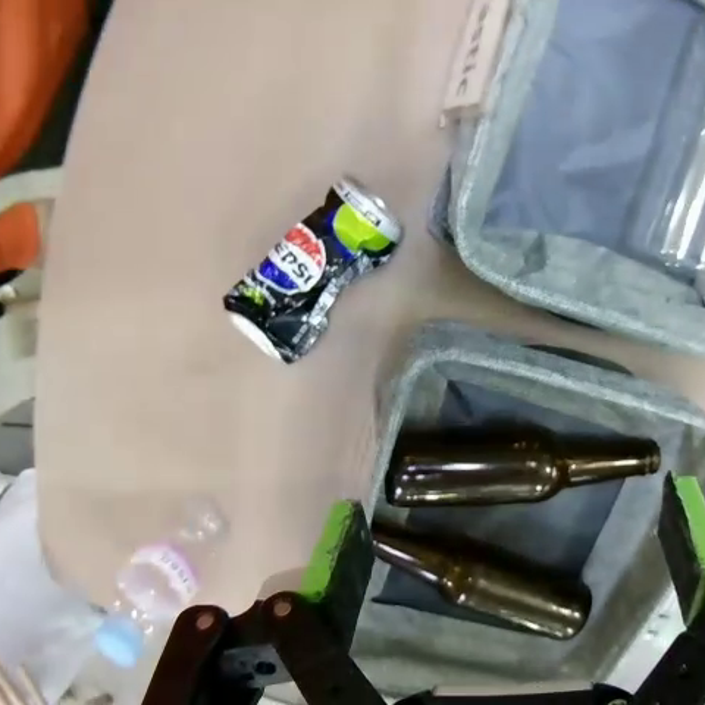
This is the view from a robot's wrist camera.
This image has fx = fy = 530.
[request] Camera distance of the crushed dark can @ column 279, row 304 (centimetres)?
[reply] Depth: 33.7 cm.
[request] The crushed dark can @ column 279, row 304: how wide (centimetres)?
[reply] 5.0 cm
